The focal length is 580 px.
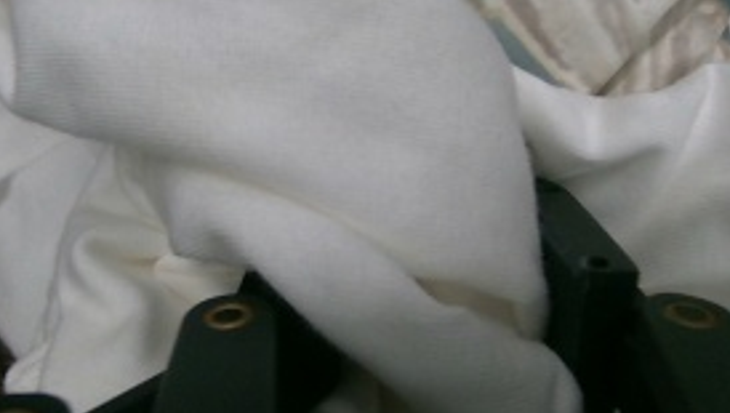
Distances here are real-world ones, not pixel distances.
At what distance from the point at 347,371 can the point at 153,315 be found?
3.5 centimetres

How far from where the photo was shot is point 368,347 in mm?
76

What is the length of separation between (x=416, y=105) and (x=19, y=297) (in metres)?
0.093

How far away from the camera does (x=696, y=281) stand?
9.5 centimetres

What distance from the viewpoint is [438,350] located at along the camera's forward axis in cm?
7.5

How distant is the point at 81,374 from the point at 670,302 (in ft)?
0.286

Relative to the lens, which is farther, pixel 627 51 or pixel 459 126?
pixel 627 51

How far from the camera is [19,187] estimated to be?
121mm

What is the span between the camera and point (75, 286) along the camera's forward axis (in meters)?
0.098

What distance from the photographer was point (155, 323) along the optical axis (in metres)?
0.094

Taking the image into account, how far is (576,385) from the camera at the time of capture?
78 millimetres

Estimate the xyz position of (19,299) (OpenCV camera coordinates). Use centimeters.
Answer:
(-7.1, 1.9, 11.7)

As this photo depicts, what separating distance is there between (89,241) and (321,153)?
0.048 metres

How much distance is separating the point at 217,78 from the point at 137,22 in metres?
0.013

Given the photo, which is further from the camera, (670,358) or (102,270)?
(102,270)

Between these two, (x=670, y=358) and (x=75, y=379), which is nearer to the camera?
(x=670, y=358)

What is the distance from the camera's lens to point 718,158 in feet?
0.310

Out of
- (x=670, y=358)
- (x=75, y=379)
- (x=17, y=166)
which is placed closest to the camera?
(x=670, y=358)

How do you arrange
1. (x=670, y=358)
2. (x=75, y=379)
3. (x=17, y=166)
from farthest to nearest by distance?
(x=17, y=166), (x=75, y=379), (x=670, y=358)

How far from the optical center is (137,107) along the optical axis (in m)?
0.078

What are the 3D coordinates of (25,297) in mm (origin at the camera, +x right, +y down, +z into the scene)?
(-69, 18, 116)

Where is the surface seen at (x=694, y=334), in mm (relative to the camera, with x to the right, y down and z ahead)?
(38, 15, 67)
